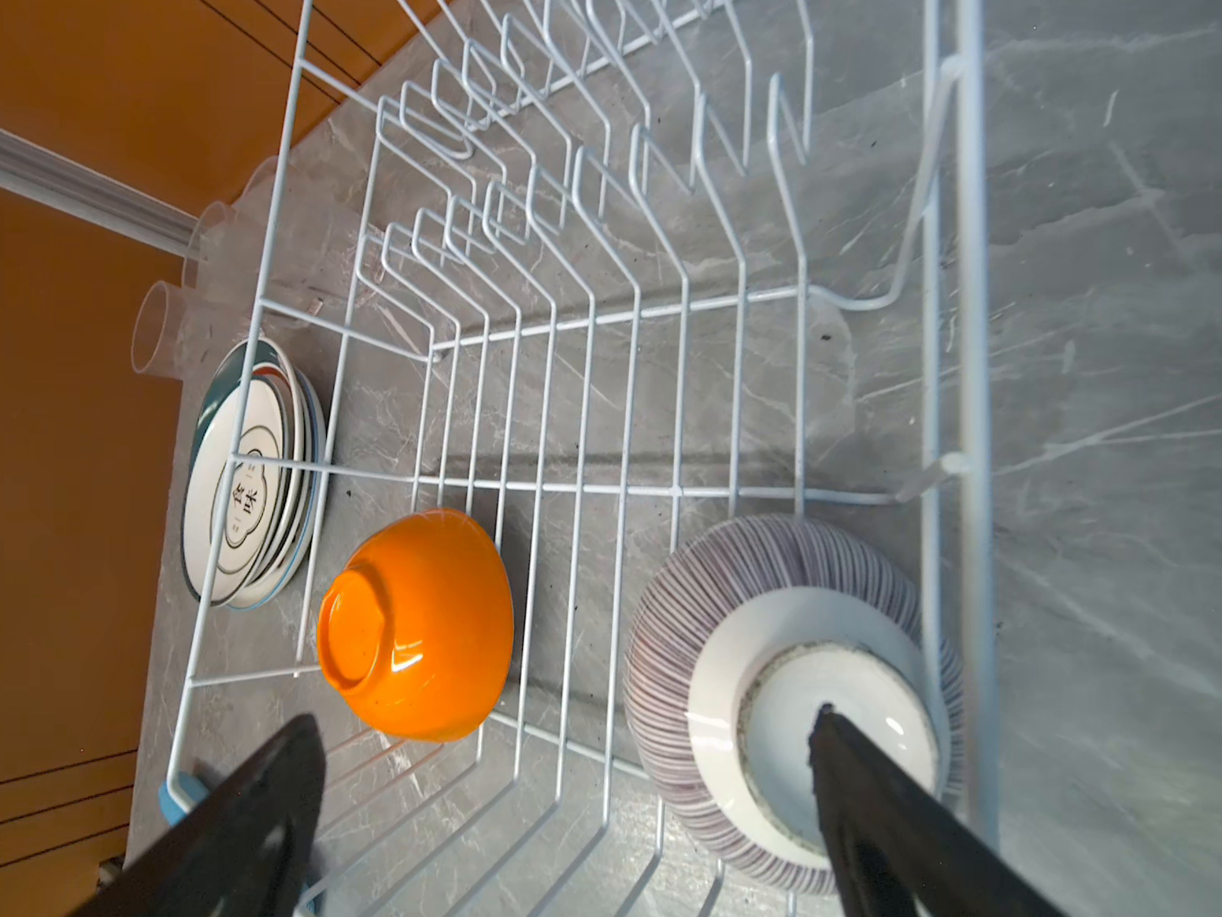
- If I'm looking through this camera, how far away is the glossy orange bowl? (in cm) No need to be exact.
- 25 centimetres
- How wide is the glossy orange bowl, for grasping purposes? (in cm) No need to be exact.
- 10 centimetres
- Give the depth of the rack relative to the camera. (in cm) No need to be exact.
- 36 centimetres
